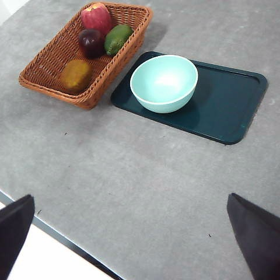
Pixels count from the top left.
fingertip advance needed to reach the mint-green bowl at (164, 82):
41.5 cm
the dark flat plate at (231, 105) approach-axis distance ahead of gripper:
35.4 cm
lateral move to align with the dark flat plate at (231, 105):
right 17.8 cm
the mint-green bowl at (164, 82) left/right from fingers:
right 6.5 cm
